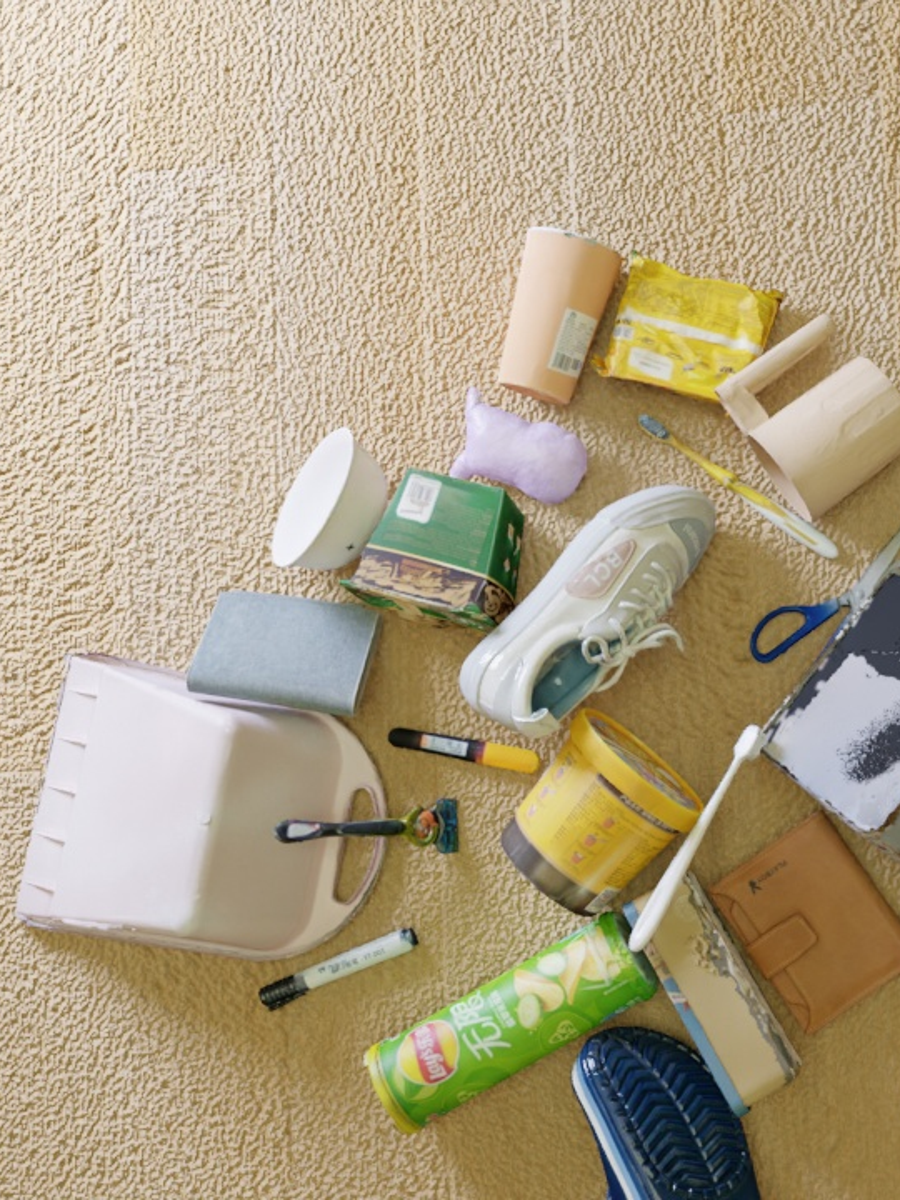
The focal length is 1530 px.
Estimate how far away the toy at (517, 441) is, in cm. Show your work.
Endpoints: (465, 432), (587, 468)
True size ≈ 9.9 cm
Size in pixels = √((587 - 465)² + (468 - 432)²) = 127 px
Distance from the camera = focal length × true size / size in pixels = 1530 × 9.9 / 127 = 119.3 cm
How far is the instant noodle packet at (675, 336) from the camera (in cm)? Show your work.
Endpoints: (613, 313), (762, 352)
True size ≈ 12.0 cm
Size in pixels = √((762 - 613)² + (352 - 313)²) = 154 px
Distance from the camera = focal length × true size / size in pixels = 1530 × 12.0 / 154 = 119.2 cm
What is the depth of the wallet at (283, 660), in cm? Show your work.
Endpoints: (200, 638), (369, 664)
True size ≈ 13.2 cm
Size in pixels = √((369 - 200)² + (664 - 638)²) = 171 px
Distance from the camera = focal length × true size / size in pixels = 1530 × 13.2 / 171 = 118.1 cm
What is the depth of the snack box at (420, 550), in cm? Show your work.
Endpoints: (363, 548), (517, 587)
True size ≈ 12.0 cm
Size in pixels = √((517 - 363)² + (587 - 548)²) = 159 px
Distance from the camera = focal length × true size / size in pixels = 1530 × 12.0 / 159 = 115.5 cm
